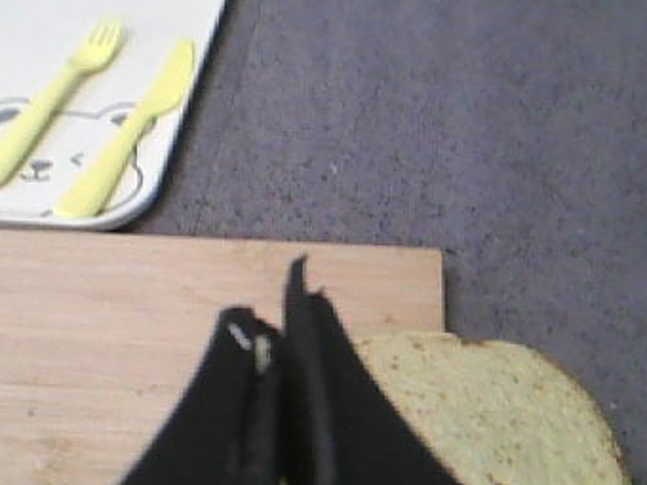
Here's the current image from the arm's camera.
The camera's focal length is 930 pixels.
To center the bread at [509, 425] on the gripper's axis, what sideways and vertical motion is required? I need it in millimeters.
The gripper should go 83 mm to the right and 146 mm down.
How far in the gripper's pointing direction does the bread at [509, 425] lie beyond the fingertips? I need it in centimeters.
Something like 17.5 cm.
